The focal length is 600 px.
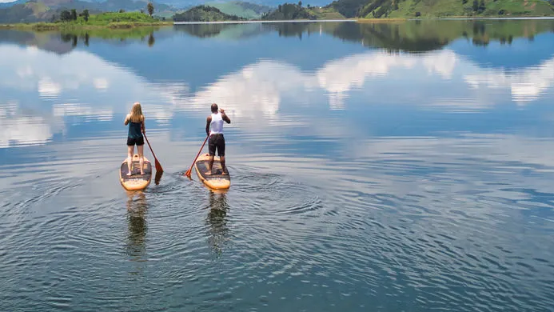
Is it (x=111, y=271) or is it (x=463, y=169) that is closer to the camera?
(x=111, y=271)

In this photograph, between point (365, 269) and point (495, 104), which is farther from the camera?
point (495, 104)

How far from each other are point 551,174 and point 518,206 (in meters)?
6.26

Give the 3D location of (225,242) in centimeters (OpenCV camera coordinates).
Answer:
(-168, 279, 1938)

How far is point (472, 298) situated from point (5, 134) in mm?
32619

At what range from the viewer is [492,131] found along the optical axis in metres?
39.6

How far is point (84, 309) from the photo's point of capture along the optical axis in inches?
586

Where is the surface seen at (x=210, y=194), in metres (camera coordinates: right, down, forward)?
(-2.82, 1.59, 25.04)

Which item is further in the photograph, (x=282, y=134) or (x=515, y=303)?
(x=282, y=134)

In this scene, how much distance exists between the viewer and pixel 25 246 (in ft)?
61.1

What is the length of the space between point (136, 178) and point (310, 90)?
3755 cm

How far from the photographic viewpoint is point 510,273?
57.5ft

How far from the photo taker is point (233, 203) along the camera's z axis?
23.6 meters

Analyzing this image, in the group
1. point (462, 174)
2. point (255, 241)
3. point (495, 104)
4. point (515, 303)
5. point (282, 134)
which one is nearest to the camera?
point (515, 303)

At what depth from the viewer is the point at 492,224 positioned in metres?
21.5

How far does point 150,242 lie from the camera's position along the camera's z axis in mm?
19309

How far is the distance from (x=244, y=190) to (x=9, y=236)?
31.9 ft

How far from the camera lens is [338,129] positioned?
132 ft

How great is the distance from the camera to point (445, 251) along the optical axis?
744 inches

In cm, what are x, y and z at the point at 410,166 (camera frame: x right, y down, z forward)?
(654, 50, 3012)

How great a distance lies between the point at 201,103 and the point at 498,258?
36848 millimetres

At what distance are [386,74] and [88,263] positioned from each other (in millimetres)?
63589

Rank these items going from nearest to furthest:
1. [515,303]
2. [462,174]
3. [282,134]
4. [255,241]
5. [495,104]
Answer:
[515,303] < [255,241] < [462,174] < [282,134] < [495,104]
